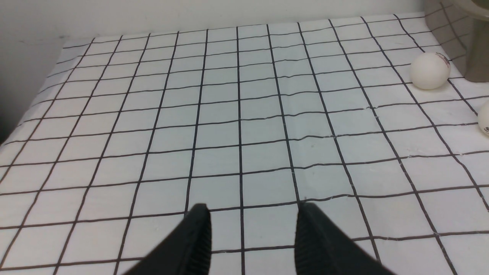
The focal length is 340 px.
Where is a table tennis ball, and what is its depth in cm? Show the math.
Position in the image: (430, 65)
Edge pixels: (430, 52), (430, 89)
Size in pixels = 89 - 52 = 37 px
Real size ≈ 3.9 cm
Depth = focal length · real size / size in pixels = 340 · 3.9 / 37 = 35.8 cm
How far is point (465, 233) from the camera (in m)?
0.256
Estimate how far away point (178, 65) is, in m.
0.485
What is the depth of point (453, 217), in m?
0.266
